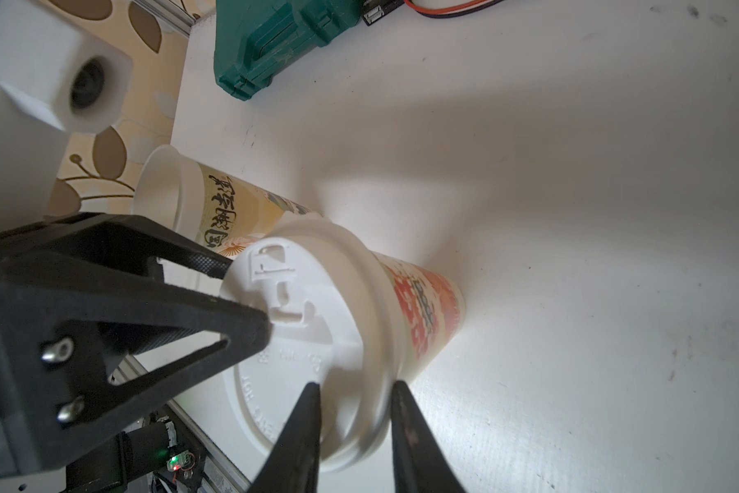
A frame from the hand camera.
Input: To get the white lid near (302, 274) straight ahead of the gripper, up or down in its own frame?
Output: up
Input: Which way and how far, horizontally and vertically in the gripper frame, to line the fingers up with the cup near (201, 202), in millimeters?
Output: left 112 mm, up 21 mm
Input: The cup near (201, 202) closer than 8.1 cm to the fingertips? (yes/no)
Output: no
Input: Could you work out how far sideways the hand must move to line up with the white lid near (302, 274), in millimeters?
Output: left 19 mm
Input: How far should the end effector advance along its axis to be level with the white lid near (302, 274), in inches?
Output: about 1 in
